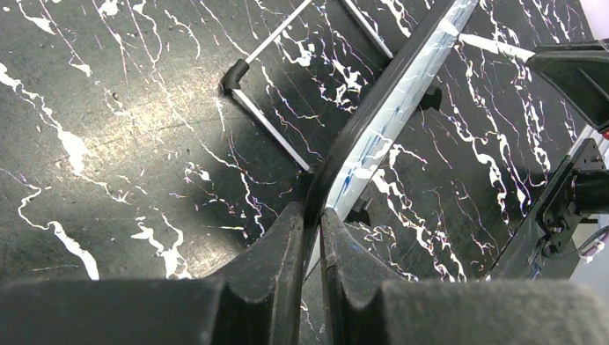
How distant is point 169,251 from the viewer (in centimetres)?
26.9

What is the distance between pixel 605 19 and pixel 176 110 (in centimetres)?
71.9

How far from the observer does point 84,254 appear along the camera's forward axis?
244 millimetres

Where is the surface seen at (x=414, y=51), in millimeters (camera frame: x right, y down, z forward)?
(36, -40, 124)

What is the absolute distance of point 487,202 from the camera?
1.457 ft

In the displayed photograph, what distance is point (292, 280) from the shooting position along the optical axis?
0.082 meters

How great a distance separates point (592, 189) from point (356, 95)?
38.4 centimetres

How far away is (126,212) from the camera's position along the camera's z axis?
0.257 meters

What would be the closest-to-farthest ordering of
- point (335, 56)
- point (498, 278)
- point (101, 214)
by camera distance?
point (101, 214) < point (335, 56) < point (498, 278)

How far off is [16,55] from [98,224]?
4.49 inches

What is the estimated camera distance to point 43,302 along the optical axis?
0.034 m

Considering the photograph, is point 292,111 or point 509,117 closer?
point 292,111

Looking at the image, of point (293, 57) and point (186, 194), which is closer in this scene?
point (186, 194)

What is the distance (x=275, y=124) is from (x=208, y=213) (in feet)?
0.293

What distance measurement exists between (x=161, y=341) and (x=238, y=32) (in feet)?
0.994

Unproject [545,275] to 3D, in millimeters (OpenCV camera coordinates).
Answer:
(321, 138, 495)

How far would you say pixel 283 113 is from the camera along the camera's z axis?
1.044ft

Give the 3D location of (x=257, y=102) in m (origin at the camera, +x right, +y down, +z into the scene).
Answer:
(-0.038, -0.056, 0.307)

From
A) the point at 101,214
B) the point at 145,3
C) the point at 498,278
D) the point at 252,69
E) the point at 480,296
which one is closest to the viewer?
the point at 480,296

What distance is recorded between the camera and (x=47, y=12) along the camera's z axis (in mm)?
241

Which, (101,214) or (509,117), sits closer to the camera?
(101,214)

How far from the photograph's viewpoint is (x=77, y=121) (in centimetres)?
24.6

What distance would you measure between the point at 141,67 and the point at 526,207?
0.474m
